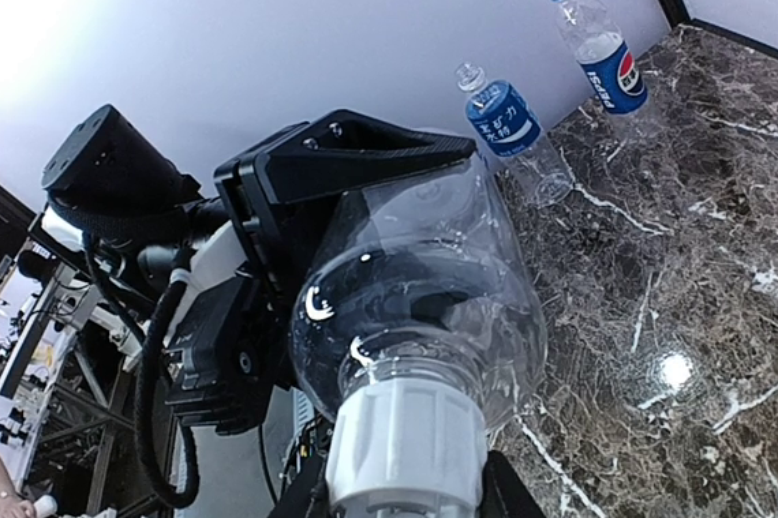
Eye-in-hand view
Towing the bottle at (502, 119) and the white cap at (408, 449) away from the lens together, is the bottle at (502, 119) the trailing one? No
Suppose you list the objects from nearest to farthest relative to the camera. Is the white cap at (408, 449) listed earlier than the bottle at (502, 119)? Yes
